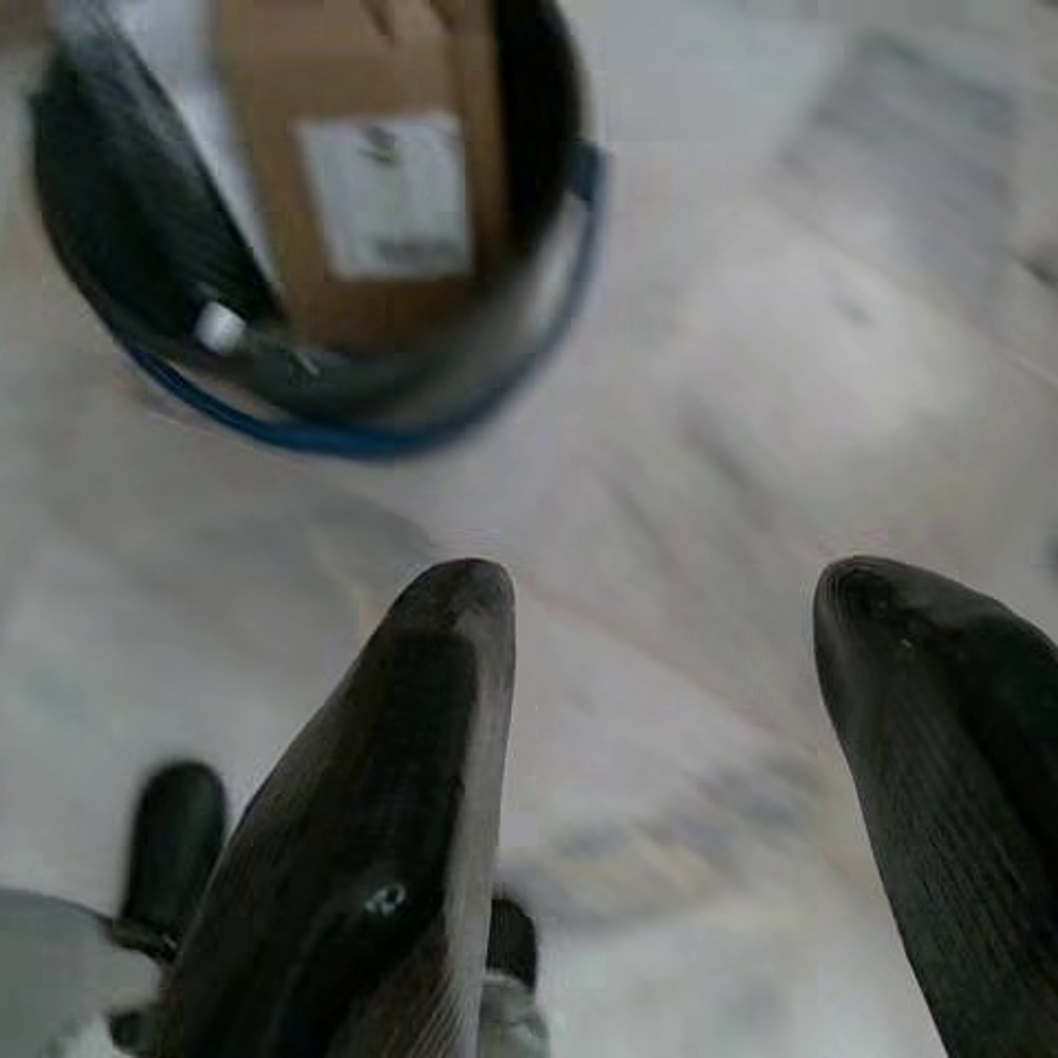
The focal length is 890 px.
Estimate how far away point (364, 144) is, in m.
0.486
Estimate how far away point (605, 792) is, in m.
0.642
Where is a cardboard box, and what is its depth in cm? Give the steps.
Location: (366, 109)
Edge pixels: (254, 178), (500, 159)
Size in the image = √((500 − 254)² + (178 − 159)²) = 247 px
Actual size ≈ 13.8 cm
Distance = focal length × actual size ÷ size in the image = 890 × 13.8 ÷ 247 = 49.7 cm
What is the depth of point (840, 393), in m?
0.693
